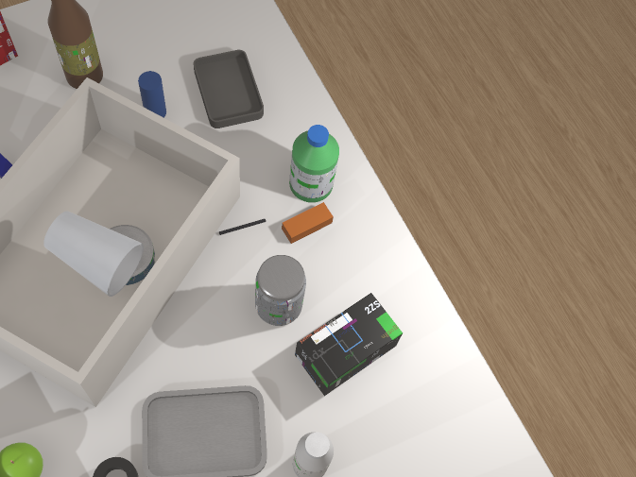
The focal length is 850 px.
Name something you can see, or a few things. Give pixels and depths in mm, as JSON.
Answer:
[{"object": "box", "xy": [348, 344], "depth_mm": 1171}, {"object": "cup", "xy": [94, 251], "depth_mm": 1141}, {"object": "block", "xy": [307, 222], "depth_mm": 1288}]

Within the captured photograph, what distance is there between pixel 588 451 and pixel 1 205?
1.304 meters

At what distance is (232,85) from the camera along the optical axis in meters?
1.403

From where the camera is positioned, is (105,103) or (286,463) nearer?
(286,463)

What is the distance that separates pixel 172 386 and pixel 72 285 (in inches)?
8.34

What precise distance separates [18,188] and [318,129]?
430 mm

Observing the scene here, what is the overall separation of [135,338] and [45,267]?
7.27 inches

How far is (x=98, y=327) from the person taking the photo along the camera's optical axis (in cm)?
121.5

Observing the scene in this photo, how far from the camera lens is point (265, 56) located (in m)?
1.436

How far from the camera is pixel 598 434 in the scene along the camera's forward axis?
1842 mm

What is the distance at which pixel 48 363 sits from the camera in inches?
42.14

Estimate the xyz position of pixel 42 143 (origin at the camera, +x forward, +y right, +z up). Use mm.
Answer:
(1204, -388, 135)

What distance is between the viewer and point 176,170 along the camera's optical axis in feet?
4.362

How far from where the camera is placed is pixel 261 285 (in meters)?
1.143

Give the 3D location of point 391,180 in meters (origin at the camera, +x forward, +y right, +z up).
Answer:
(2.065, 0.179, 0.140)

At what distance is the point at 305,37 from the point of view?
2.225 m

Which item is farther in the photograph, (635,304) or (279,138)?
(635,304)
